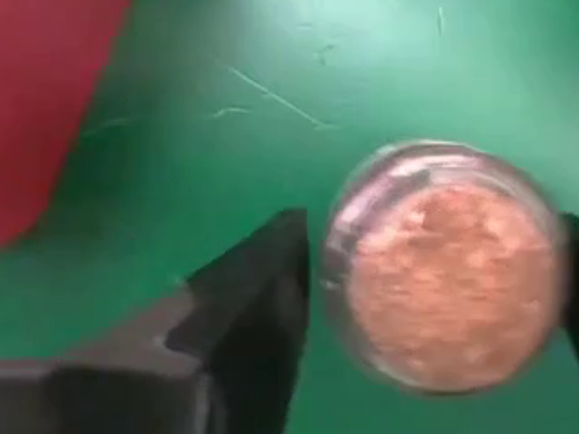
### What is the distance between the camera and the tan-lidded jar at (445,249) in centimetres?
9.7 cm

### Across, is the tan-lidded jar at (445,249) bigger than 2 cm? (yes/no)
Yes

